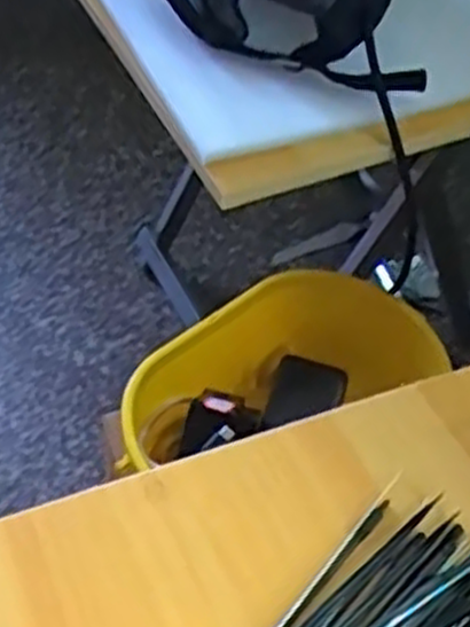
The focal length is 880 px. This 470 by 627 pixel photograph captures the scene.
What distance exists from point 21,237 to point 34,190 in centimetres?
9.3

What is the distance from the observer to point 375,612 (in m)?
0.336

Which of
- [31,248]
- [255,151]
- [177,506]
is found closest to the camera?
[177,506]

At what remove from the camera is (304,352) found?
0.695m

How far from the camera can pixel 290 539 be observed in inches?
14.10

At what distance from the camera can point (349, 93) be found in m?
0.559

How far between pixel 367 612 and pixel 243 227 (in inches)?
36.00

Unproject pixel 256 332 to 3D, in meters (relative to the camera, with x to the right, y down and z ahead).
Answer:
(0.016, 0.015, 0.669)

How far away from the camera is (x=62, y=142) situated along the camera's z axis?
1.335m

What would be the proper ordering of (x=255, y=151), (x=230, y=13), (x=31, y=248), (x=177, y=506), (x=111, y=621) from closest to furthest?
(x=111, y=621), (x=177, y=506), (x=255, y=151), (x=230, y=13), (x=31, y=248)

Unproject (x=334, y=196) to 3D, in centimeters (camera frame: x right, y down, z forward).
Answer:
(13.4, -15.9, 121.8)

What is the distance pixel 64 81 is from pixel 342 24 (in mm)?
994

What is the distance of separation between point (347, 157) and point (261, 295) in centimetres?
14.1

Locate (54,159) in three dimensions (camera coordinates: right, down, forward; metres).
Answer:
(-0.268, -0.228, 1.300)

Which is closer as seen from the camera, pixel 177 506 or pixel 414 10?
pixel 177 506

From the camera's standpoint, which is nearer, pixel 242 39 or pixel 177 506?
pixel 177 506

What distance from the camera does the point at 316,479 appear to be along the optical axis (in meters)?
0.378

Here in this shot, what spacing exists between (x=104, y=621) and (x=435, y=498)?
147mm

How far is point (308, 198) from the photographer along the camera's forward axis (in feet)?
4.004

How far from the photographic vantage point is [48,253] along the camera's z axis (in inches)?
46.62

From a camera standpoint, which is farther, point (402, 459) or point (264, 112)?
point (264, 112)

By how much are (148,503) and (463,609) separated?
0.132 m

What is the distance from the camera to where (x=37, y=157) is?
4.260 ft
